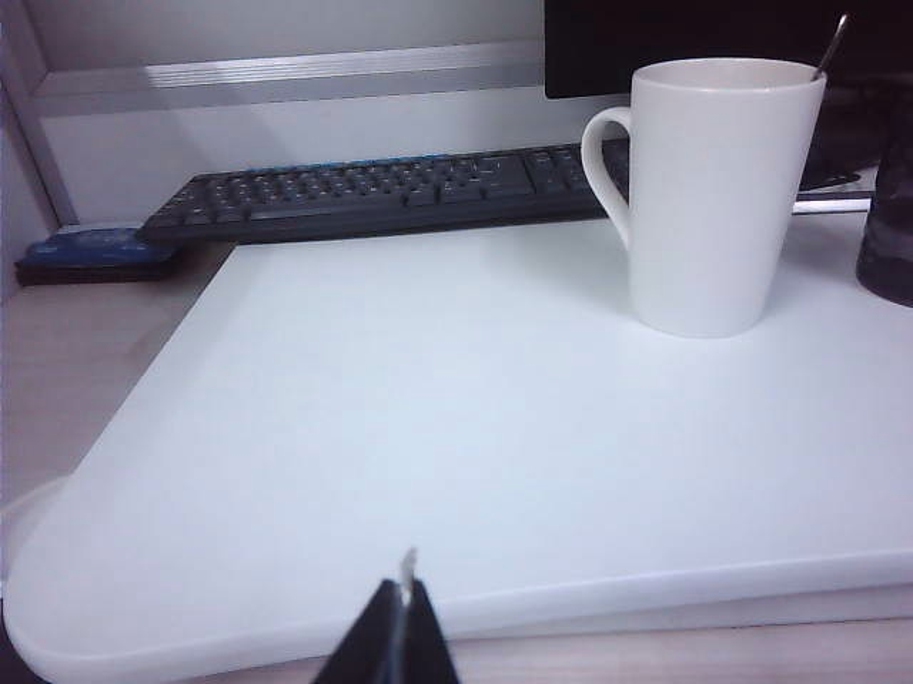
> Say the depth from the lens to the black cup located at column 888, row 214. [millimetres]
346 millimetres
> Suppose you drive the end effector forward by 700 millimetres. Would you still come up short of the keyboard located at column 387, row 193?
no
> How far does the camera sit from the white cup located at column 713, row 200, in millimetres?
295 millimetres
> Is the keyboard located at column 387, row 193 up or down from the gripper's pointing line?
down
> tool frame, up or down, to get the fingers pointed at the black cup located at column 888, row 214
down
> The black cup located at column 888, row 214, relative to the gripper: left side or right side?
right
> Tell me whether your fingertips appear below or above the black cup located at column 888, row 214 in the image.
below
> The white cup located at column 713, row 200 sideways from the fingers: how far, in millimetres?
right by 118 millimetres
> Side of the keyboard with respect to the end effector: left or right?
left
